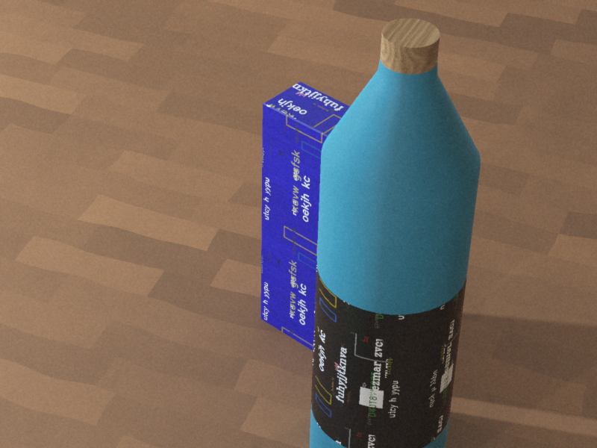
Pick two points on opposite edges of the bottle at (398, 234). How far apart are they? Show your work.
Real size ≈ 8.6 cm
Edge pixels: (317, 231), (471, 237)
Size in pixels = √((471 - 317)² + (237 - 231)²) = 154 px
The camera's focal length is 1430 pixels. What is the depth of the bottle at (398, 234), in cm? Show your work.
Distance = focal length × real size / size in pixels = 1430 × 8.6 / 154 = 79.9 cm
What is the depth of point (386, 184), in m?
0.755
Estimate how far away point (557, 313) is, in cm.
104.1
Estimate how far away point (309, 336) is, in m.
0.998
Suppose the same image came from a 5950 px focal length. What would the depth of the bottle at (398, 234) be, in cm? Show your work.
Distance = focal length × real size / size in pixels = 5950 × 8.6 / 154 = 332.3 cm
